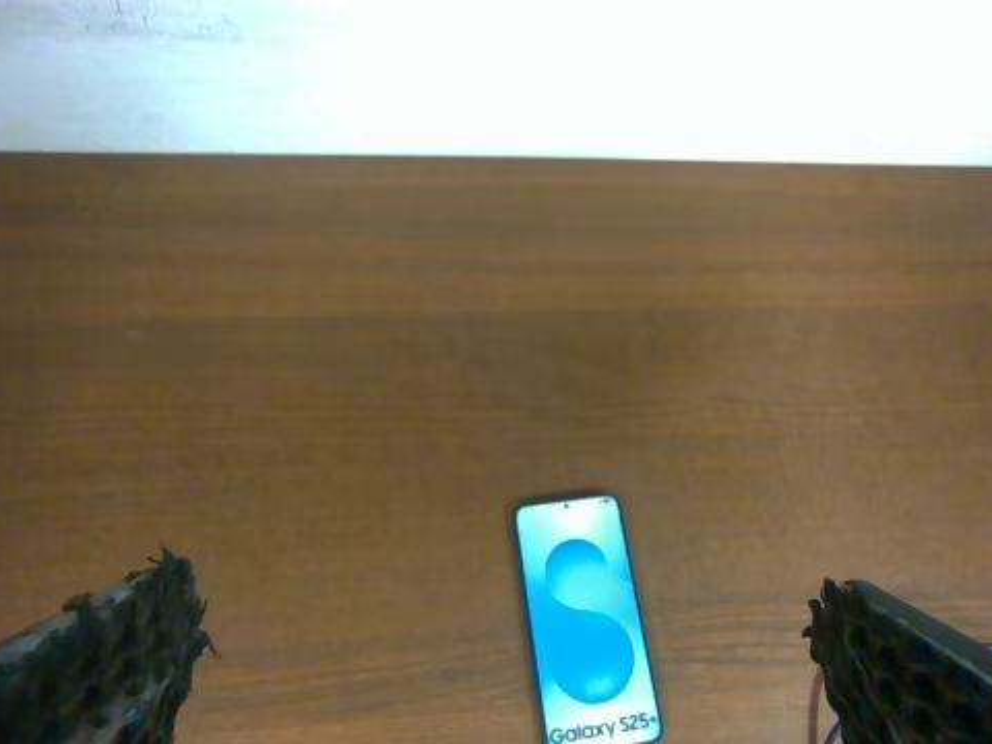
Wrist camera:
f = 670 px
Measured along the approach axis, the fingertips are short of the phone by 25.7 cm.
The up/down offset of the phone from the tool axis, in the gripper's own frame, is 26.9 cm down.
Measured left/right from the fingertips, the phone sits 4.4 cm right.
